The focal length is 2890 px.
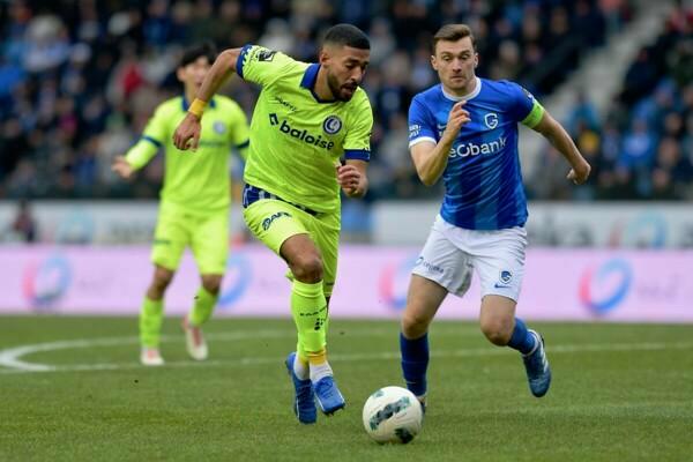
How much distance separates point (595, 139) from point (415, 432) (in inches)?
1069

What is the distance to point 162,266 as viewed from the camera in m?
26.8

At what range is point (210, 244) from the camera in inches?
1062

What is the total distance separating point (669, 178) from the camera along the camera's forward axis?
132 ft

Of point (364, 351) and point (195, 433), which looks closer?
point (195, 433)

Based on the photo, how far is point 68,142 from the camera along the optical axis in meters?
53.0

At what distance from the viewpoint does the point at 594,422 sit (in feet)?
57.7

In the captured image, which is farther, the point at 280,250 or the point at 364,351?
the point at 364,351

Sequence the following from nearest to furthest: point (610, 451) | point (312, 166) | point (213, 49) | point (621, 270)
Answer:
point (610, 451) < point (312, 166) < point (213, 49) < point (621, 270)

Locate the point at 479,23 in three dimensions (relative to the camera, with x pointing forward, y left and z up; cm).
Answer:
(5034, -232, 361)

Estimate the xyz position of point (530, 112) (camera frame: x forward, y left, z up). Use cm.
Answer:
(1842, -117, 75)

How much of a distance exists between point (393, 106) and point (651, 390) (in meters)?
27.5

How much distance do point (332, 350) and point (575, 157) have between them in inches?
405

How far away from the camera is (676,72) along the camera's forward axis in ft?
147

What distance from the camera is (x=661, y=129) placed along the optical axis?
42.6m

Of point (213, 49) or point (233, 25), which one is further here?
point (233, 25)

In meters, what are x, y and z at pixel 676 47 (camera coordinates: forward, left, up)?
(45.97, -5.24, 2.91)

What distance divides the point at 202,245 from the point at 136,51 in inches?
1175

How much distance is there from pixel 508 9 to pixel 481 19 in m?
0.60

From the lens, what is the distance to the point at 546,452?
15.1m

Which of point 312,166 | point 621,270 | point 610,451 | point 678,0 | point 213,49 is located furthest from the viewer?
point 678,0

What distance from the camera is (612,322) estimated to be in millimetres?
35719

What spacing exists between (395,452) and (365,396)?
5431mm
